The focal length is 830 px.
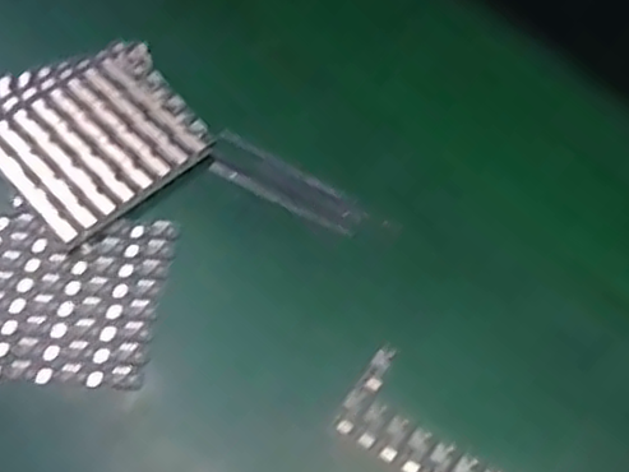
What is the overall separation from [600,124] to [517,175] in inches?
2.70

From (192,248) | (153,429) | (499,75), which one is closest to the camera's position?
(153,429)

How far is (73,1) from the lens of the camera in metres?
0.707

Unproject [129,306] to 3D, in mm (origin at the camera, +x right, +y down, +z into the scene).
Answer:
(-94, 36, 436)

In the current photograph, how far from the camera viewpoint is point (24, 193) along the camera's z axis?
478mm

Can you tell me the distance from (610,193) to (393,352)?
15.6cm

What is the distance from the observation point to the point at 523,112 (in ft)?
1.627

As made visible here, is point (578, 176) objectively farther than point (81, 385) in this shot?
Yes

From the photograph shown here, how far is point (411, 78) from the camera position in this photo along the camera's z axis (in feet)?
1.692

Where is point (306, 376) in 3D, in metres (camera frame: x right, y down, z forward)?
(-0.003, 0.068, 0.406)

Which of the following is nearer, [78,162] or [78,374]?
[78,374]

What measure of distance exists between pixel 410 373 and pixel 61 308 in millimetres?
181

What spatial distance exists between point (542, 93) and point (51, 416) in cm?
33.0

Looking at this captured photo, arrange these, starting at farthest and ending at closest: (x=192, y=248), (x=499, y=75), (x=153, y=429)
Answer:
(x=499, y=75) → (x=192, y=248) → (x=153, y=429)

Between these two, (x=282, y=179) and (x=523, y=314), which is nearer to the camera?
(x=523, y=314)

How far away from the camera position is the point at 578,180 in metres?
0.460

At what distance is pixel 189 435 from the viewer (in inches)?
15.68

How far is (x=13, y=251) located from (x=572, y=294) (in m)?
0.299

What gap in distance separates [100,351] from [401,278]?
155mm

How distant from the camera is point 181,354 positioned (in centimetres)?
41.7

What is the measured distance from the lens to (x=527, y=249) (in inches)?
17.20

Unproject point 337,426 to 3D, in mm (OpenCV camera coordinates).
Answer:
(11, 89, 392)

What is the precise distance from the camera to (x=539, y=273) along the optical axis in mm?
430
